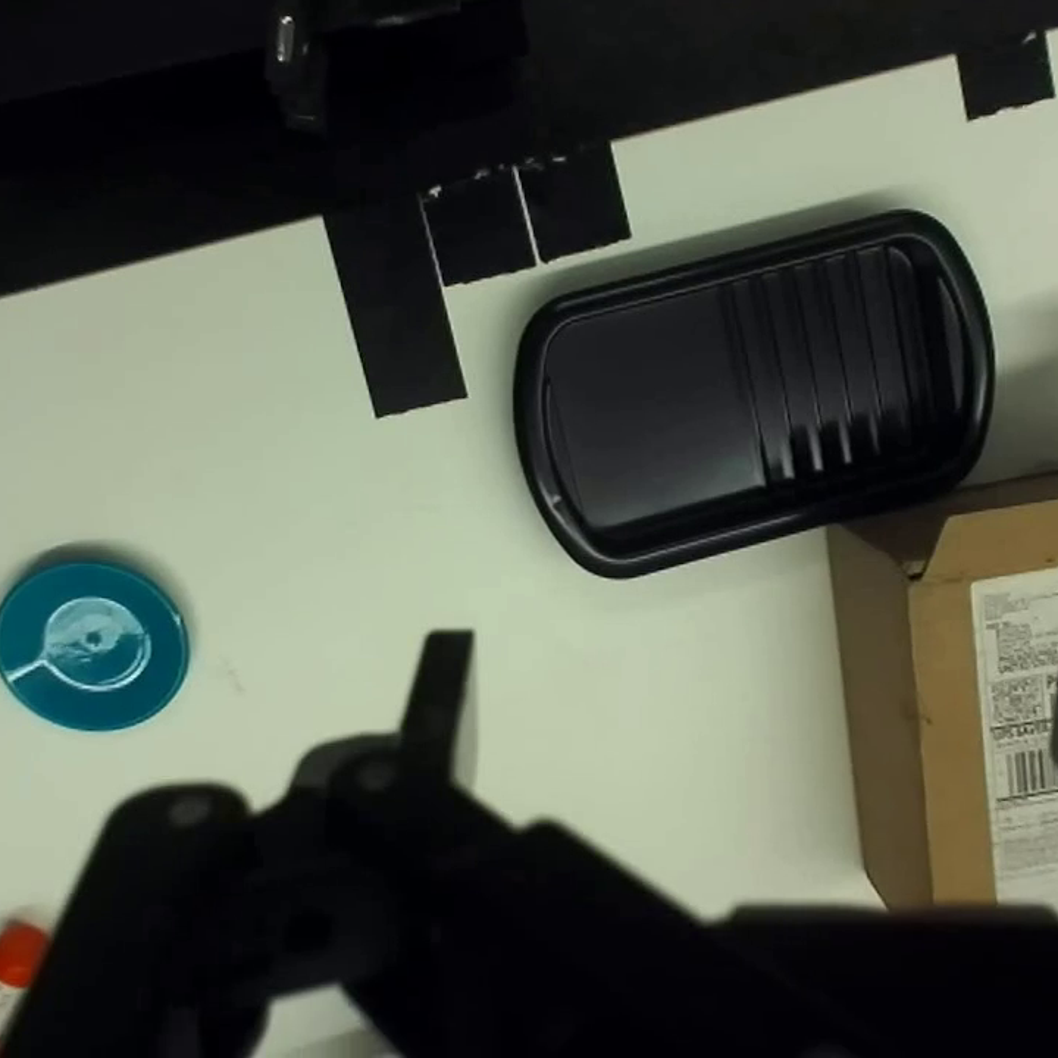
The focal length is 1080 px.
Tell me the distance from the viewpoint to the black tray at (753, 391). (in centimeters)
57.9 centimeters
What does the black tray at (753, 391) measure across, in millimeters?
154 millimeters
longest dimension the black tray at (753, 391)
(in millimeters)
259 millimeters
